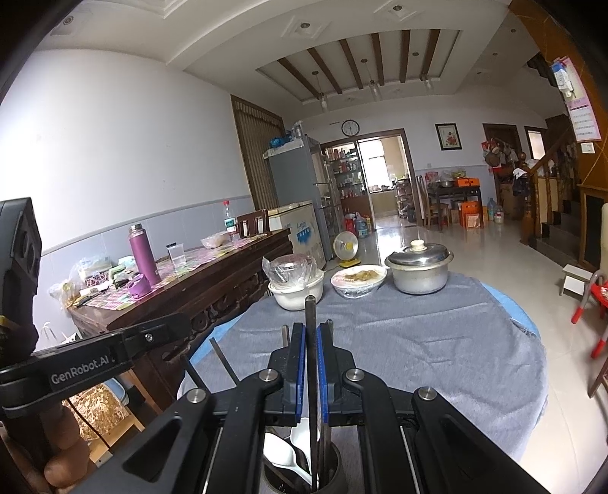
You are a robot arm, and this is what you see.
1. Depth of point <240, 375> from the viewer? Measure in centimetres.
46.9 cm.
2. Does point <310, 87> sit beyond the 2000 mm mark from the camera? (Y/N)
Y.
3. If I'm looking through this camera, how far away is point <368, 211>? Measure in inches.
185.8 in.
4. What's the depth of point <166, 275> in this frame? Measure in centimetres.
72.4 cm.
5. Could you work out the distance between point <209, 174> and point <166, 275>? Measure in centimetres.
172.5 cm.
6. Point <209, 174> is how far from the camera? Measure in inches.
81.5 in.
